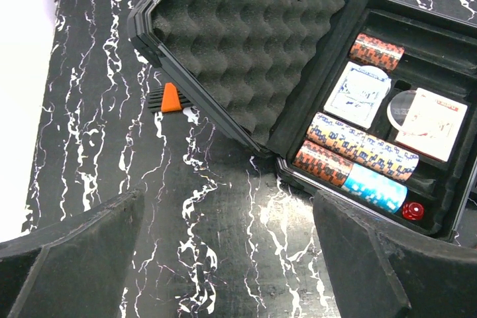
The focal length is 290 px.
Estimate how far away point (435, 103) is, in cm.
38.3
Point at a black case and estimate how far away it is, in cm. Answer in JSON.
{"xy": [446, 30], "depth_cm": 41.4}
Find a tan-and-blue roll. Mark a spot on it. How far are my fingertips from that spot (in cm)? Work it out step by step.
Where the fingertips would meet: pixel (227, 195), depth ≈ 14.9 cm
Tan-and-blue roll: pixel (368, 150), depth ≈ 35.7 cm
Ahead = object depth − fingertip depth = 35.7 − 14.9 = 20.8 cm
Right of the fingertips ≈ 17.4 cm
Down from the fingertips ≈ -3.1 cm
Total distance = √(ahead² + right² + down²) = √(20.8² + 17.4² + (-3.1)²) = 27.3 cm
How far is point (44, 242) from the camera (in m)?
0.079
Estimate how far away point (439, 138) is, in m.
0.369
